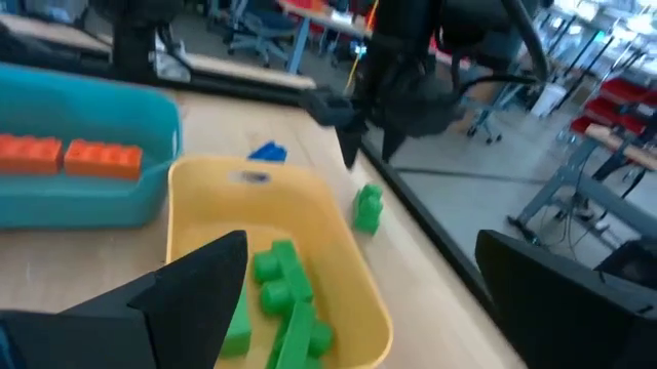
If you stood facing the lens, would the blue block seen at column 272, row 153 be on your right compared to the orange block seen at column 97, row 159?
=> no
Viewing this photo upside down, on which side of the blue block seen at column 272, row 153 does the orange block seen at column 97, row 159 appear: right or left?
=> right
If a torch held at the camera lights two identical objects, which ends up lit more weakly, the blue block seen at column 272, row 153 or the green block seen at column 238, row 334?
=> the blue block
